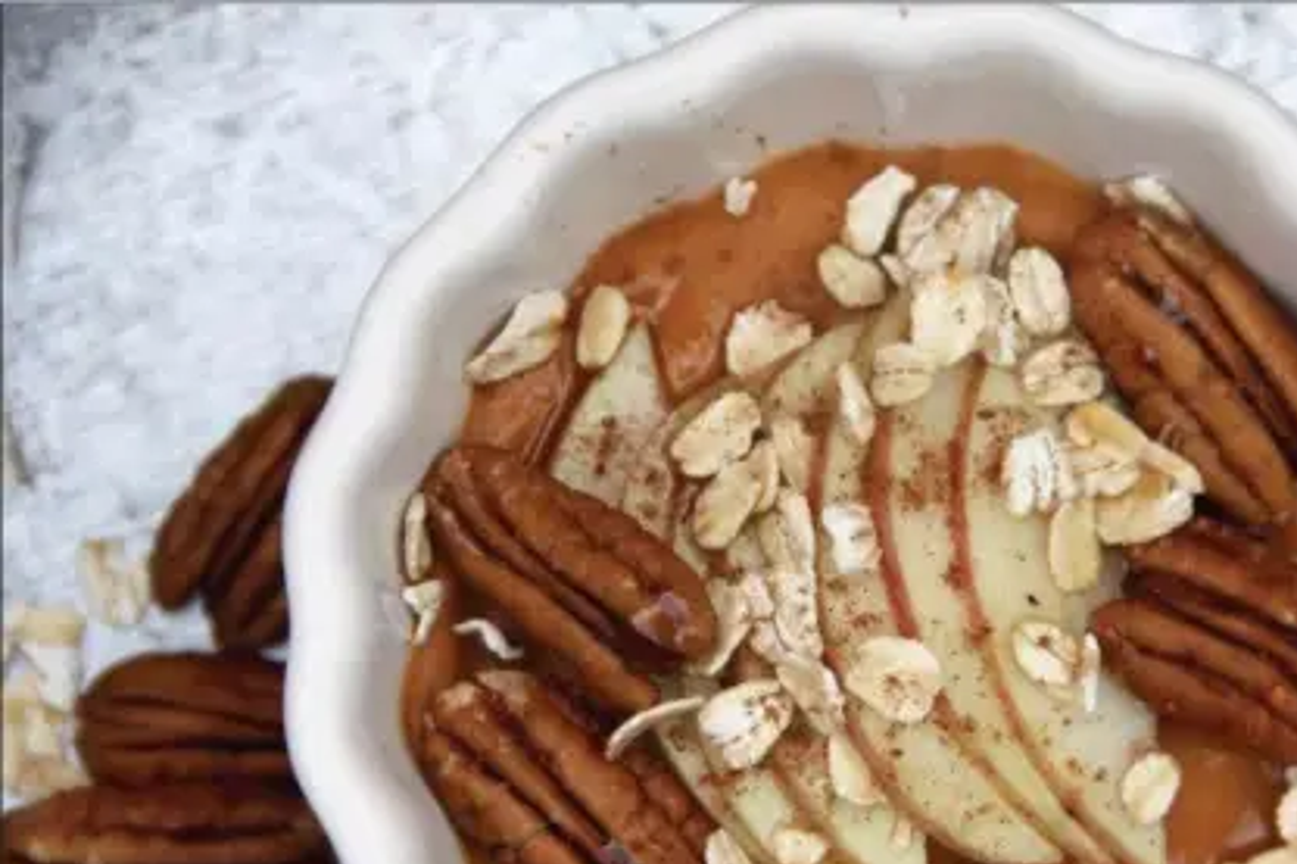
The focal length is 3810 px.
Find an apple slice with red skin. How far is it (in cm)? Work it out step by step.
Pixel: (933, 740)
Endpoints: (865, 335), (971, 859)
Size in the image = √((971 - 865)² + (859 - 335)²) = 535 px
True size ≈ 5.2 cm
Distance from the camera = focal length × true size / size in the image = 3810 × 5.2 / 535 = 37.0 cm
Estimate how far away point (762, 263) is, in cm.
38.0
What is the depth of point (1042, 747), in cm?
37.0
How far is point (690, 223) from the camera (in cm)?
38.1
